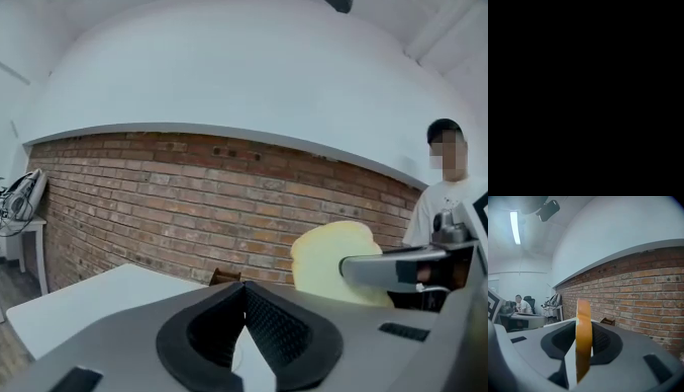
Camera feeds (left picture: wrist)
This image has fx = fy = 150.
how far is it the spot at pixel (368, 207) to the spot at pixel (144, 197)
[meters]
About 1.141 m.

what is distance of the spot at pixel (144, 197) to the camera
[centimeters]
About 68.2 cm.

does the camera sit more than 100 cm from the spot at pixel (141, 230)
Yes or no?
No.

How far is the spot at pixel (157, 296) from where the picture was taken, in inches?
About 17.6 in.

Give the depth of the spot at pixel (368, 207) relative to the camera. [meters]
About 0.660 m.

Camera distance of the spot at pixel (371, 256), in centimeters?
About 10.0 cm.

